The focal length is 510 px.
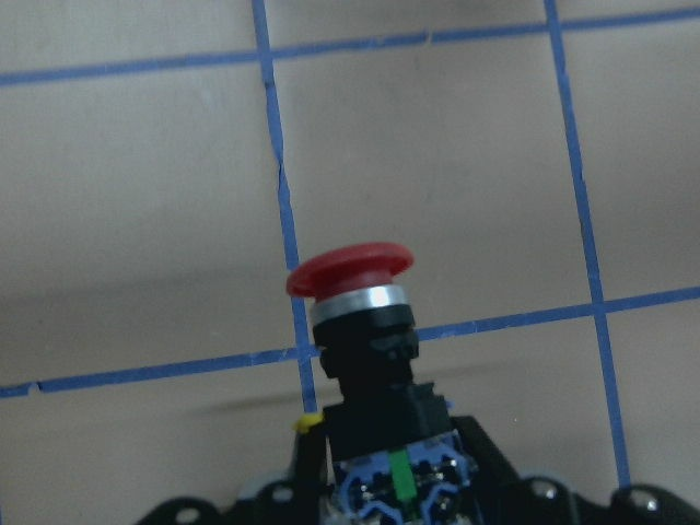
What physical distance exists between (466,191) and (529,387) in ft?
0.54

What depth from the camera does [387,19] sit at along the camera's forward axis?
1.345ft

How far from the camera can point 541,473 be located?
396 millimetres

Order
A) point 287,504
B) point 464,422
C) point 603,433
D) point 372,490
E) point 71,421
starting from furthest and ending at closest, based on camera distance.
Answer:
1. point 603,433
2. point 71,421
3. point 464,422
4. point 372,490
5. point 287,504

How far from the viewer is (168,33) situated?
397 millimetres

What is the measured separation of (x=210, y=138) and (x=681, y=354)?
1.365 feet

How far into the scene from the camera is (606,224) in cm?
41.2

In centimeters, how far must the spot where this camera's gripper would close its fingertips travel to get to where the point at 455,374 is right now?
24.7

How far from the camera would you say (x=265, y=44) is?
401 mm

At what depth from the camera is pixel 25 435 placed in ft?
1.22

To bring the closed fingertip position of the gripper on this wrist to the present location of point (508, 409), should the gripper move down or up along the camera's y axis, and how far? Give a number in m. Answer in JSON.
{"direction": "down", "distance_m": 0.058}

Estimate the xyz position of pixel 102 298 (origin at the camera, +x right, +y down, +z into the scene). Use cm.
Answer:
(-19.2, 2.9, 38.1)

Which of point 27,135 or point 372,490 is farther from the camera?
point 27,135

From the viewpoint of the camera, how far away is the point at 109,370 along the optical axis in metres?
0.38

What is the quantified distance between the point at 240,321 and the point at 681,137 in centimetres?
39.3

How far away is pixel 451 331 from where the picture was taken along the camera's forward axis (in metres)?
0.40

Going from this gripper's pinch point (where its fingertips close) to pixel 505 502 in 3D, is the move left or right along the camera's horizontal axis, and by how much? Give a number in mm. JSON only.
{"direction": "right", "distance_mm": 21}

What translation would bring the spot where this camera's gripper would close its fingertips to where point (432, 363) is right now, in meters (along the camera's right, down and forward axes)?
(0.049, 0.022, 0.235)

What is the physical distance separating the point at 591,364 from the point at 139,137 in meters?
0.40

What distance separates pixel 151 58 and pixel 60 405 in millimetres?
273

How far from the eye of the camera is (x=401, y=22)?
41.0 cm

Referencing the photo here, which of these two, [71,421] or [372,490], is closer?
[372,490]

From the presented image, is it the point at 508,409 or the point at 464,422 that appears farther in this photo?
the point at 508,409

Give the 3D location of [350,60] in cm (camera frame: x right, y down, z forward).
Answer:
(-0.5, -15.9, 40.5)

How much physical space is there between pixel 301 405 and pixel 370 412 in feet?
0.86

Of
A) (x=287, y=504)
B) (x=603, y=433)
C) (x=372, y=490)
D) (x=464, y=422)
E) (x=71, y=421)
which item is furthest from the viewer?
(x=603, y=433)

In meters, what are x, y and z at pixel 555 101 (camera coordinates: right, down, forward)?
(0.163, -0.130, 0.415)
